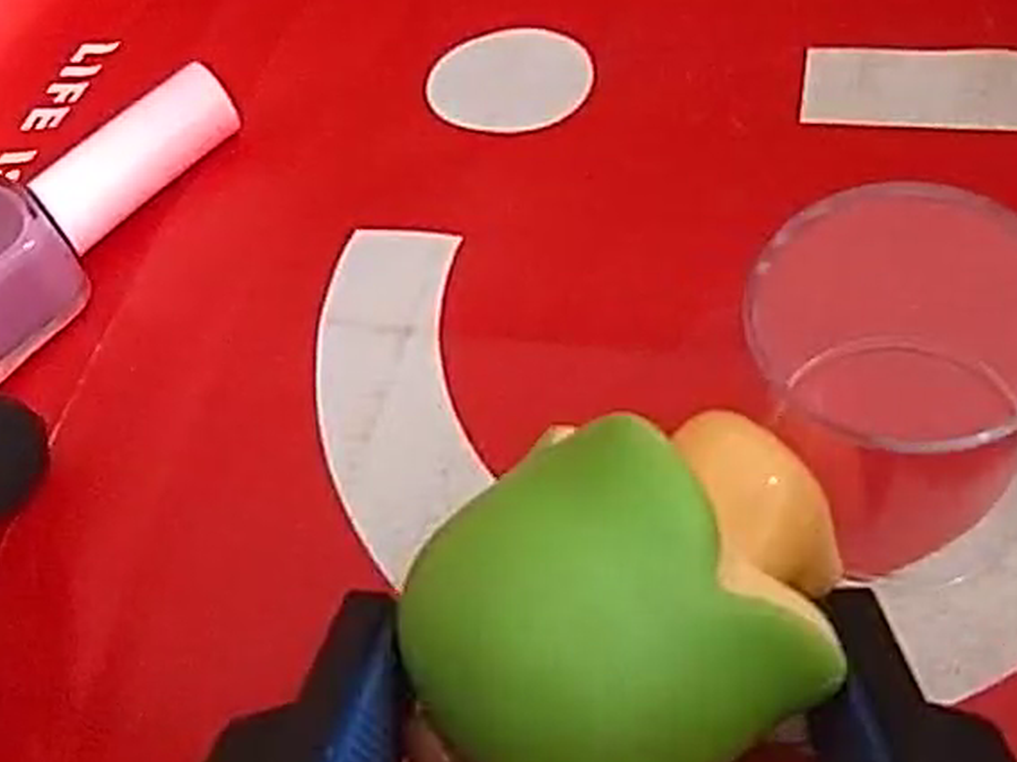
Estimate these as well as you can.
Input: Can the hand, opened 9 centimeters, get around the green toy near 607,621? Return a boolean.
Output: true
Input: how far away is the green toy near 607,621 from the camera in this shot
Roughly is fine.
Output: 10 centimeters
